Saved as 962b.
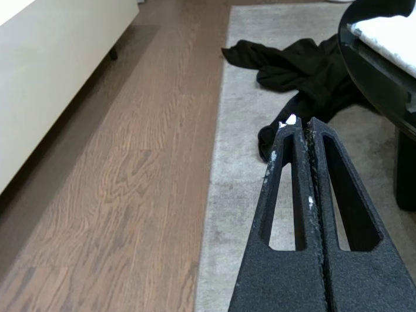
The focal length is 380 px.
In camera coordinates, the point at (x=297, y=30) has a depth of 5 feet.
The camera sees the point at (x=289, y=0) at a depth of 6 feet.
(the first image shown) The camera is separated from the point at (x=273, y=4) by 6 feet.
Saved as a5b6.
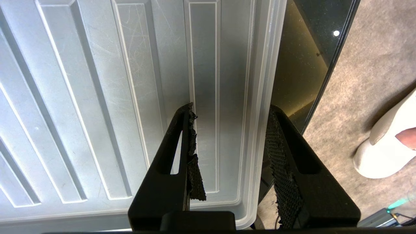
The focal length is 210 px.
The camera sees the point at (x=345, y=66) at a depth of 2 feet.
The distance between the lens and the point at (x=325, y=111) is 2 feet.
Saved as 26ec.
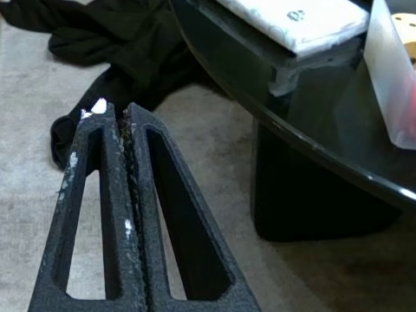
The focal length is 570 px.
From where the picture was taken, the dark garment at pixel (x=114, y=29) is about 4 feet away.
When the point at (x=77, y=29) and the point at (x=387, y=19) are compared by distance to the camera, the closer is the point at (x=387, y=19).
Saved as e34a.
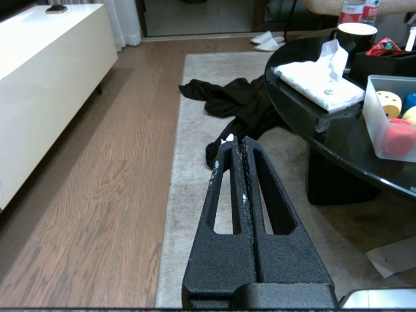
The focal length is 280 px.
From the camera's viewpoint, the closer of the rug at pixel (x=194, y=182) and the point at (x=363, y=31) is the point at (x=363, y=31).
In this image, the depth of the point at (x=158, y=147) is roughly 4 feet.
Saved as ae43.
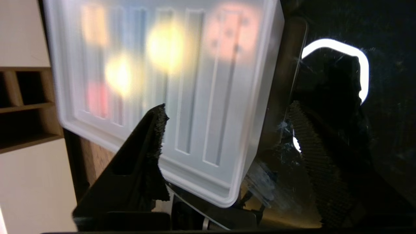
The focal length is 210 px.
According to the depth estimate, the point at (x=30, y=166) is 3 feet from the camera.
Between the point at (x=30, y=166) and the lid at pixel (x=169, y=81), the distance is 4 feet.
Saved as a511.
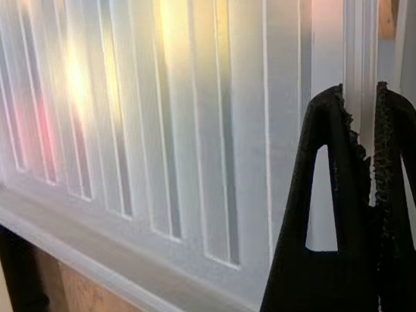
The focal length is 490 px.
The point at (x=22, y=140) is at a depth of 1 foot.
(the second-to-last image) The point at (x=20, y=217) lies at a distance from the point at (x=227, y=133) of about 4 feet.
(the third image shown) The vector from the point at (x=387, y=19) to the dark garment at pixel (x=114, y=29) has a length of 3 feet.
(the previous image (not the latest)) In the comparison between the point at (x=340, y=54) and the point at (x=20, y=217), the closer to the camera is the point at (x=340, y=54).
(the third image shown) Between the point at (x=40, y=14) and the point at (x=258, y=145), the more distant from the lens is the point at (x=40, y=14).
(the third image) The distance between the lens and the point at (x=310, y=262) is 3 feet.
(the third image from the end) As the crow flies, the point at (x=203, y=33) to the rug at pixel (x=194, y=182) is 6 feet.
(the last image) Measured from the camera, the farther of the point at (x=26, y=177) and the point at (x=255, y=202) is the point at (x=26, y=177).
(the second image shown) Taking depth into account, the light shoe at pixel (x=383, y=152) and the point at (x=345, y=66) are 1 foot apart.
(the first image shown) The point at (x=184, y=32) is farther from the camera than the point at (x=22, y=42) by 3 feet.
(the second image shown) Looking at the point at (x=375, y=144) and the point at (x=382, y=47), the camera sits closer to the point at (x=382, y=47).
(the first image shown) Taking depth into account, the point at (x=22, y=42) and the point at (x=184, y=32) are 3 feet apart.
